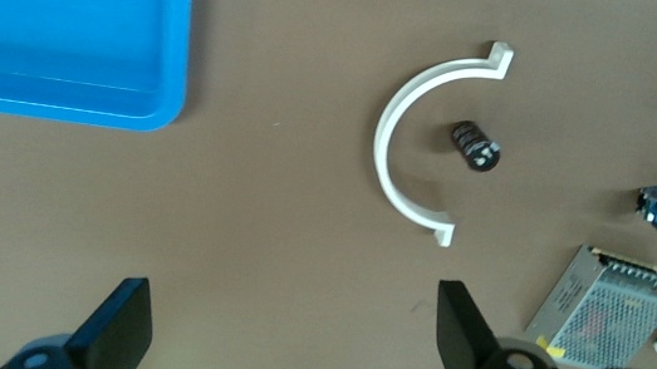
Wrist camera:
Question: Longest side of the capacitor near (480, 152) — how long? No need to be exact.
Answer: 2 in.

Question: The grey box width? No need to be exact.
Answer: 4 in.

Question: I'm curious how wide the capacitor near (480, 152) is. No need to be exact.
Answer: 1 in.

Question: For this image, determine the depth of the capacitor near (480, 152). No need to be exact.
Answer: 16 in.

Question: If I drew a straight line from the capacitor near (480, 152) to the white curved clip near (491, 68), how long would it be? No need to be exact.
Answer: 3 in.

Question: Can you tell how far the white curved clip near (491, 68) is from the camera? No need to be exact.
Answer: 16 in.

